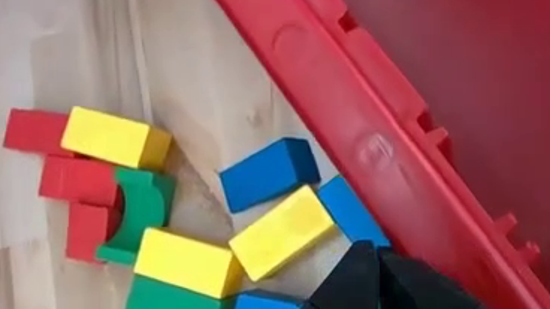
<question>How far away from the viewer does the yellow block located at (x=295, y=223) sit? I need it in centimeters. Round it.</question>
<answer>29 cm</answer>
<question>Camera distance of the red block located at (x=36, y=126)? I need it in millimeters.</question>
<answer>351 mm</answer>
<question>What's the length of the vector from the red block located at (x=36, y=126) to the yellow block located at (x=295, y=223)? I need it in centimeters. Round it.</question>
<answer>21 cm</answer>
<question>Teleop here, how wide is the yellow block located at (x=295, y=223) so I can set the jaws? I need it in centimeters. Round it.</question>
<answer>3 cm</answer>
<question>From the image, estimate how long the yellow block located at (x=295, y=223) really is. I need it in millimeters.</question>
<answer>60 mm</answer>
